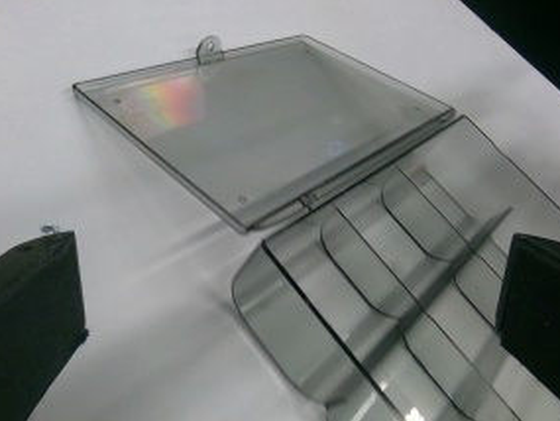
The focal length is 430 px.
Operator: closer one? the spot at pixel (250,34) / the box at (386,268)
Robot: the box at (386,268)
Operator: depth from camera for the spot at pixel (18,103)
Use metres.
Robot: 0.190 m
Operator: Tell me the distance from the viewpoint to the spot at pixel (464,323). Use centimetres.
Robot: 23.5 cm
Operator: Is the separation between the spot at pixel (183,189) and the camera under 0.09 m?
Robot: no
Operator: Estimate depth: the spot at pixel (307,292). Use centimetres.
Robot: 20.2 cm
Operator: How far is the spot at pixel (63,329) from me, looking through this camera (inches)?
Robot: 3.0 in
